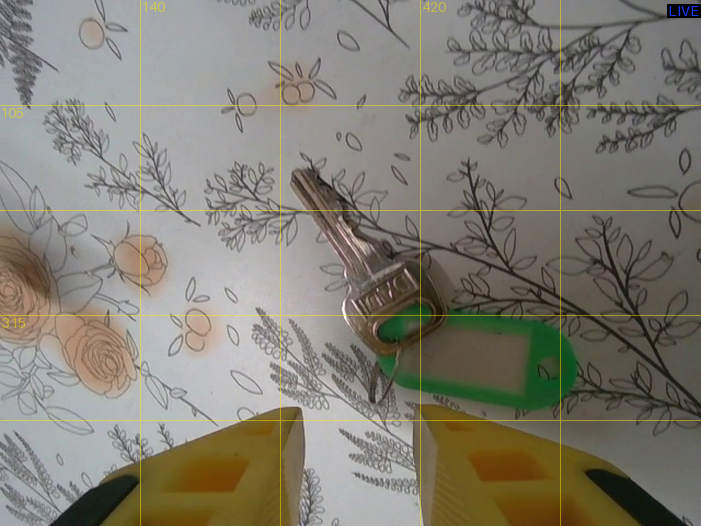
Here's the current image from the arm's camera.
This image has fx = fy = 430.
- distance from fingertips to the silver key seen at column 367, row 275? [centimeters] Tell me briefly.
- Estimated at 3.7 centimeters.
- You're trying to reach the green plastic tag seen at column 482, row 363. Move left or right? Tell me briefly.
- Should be right.
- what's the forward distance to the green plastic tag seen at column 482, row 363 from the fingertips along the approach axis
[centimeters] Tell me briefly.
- 1.7 centimeters ahead.
